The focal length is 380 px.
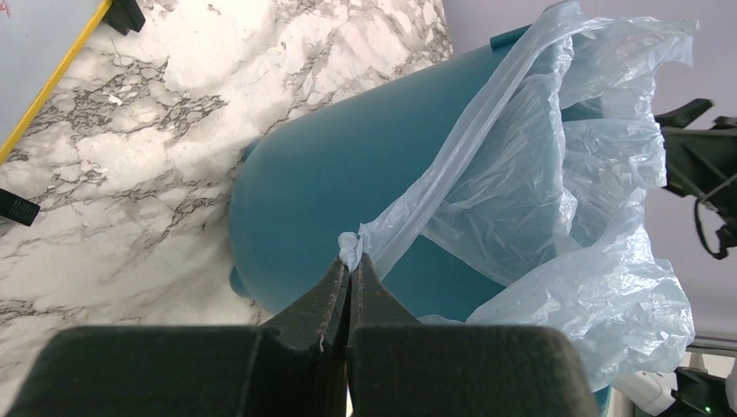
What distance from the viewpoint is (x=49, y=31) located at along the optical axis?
20.5 cm

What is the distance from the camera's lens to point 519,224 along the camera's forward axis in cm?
14.4

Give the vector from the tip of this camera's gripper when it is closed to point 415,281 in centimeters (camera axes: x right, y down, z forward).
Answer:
(2.7, 1.3, 2.4)

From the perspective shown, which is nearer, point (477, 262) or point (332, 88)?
point (477, 262)

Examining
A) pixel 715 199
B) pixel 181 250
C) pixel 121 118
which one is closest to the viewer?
pixel 121 118

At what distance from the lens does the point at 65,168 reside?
9.51 inches

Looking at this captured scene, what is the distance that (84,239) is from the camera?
248 mm

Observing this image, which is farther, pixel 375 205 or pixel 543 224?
pixel 375 205

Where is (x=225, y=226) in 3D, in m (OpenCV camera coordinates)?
(-0.130, 0.012, 0.332)

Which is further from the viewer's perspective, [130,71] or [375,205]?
[130,71]

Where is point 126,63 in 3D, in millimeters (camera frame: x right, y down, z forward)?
(-181, -110, 274)

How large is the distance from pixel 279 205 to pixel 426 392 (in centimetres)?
23.3

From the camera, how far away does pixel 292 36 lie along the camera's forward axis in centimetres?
40.7

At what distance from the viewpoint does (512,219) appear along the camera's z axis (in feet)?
0.48

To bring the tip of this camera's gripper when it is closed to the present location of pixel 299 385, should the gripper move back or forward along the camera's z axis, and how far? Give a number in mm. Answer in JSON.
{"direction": "back", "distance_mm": 99}

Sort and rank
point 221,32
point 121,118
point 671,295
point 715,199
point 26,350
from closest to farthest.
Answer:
point 671,295
point 26,350
point 121,118
point 221,32
point 715,199

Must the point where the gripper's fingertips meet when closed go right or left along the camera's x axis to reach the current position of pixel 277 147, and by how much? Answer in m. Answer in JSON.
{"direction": "left", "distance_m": 0.064}

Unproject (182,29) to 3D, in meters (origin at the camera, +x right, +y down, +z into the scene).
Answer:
(-0.158, -0.152, 0.308)

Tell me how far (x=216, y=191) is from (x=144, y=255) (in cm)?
7.8

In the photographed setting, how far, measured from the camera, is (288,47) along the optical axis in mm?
402

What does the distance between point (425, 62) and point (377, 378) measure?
0.69 meters

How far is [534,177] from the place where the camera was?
0.14m

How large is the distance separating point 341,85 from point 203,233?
25.4cm

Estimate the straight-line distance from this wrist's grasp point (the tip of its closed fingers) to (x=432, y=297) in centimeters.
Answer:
4.6

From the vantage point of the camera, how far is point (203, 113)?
320 millimetres

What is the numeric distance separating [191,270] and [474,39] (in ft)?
2.30

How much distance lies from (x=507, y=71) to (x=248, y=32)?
29.7 cm
